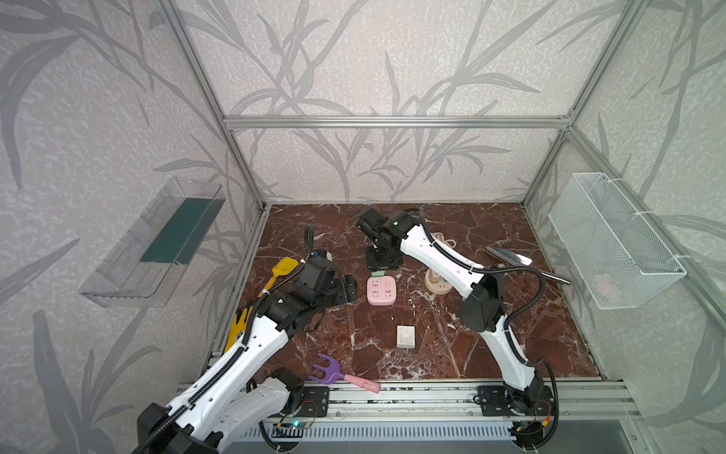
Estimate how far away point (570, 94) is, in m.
0.92
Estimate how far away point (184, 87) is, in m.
0.81
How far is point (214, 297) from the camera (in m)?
0.95
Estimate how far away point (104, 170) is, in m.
0.57
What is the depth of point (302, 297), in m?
0.57
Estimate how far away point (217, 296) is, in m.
0.97
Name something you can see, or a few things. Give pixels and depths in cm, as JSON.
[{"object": "aluminium base rail", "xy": [577, 402], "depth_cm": 76.7}, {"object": "aluminium frame", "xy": [576, 400], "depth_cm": 76.9}, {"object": "white USB charger plug", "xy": [405, 335], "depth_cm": 84.4}, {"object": "purple pink garden fork", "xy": [333, 375], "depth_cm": 78.0}]
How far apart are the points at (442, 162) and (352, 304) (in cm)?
66.0
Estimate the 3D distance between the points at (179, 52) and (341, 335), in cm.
94.2
